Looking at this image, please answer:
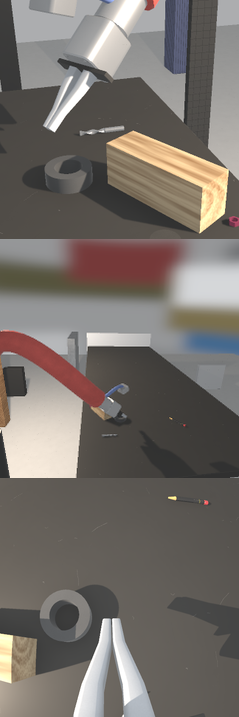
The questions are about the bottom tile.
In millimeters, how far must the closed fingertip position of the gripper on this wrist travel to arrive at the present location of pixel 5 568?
176

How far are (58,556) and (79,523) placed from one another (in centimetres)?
6.0

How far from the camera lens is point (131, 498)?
0.777 feet

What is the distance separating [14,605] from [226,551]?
0.316 m

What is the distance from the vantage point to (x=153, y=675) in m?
0.164

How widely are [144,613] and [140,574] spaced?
47mm

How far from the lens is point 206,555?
213 millimetres

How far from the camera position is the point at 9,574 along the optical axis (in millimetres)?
188

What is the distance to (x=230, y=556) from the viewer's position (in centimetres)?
21.7

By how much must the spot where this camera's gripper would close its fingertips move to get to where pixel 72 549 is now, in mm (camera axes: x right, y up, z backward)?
(-55, 84, -71)

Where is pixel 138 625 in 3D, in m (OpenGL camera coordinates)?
(0.021, -0.031, -0.179)

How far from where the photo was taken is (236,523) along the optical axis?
243 mm

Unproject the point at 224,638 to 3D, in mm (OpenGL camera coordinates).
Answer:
(136, -52, -179)

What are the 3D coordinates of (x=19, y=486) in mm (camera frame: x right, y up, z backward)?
(-207, 236, -246)

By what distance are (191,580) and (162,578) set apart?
40mm

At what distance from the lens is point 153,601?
0.188 meters

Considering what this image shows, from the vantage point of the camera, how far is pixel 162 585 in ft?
0.638

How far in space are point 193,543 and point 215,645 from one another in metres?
0.145

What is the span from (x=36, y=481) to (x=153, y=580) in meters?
0.310

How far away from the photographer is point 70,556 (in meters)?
0.199
